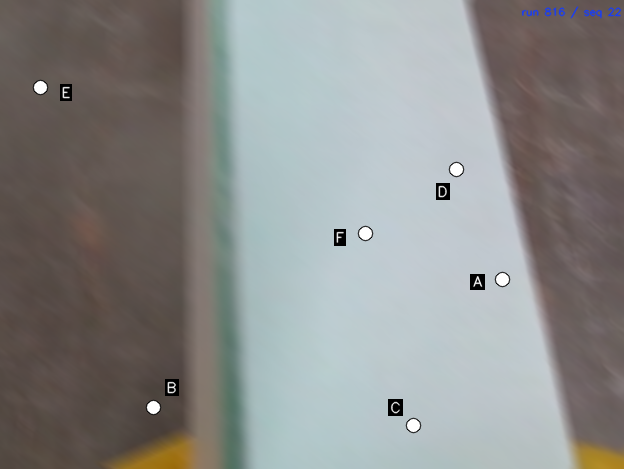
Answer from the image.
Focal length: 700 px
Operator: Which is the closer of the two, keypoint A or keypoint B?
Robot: keypoint A
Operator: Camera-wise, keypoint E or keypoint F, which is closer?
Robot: keypoint F
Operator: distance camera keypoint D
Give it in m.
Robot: roughly 0.086 meters
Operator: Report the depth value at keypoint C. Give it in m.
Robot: roughly 0.070 meters
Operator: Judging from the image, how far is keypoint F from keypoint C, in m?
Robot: roughly 0.022 meters
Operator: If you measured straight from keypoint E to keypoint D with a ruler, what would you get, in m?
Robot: roughly 0.257 meters
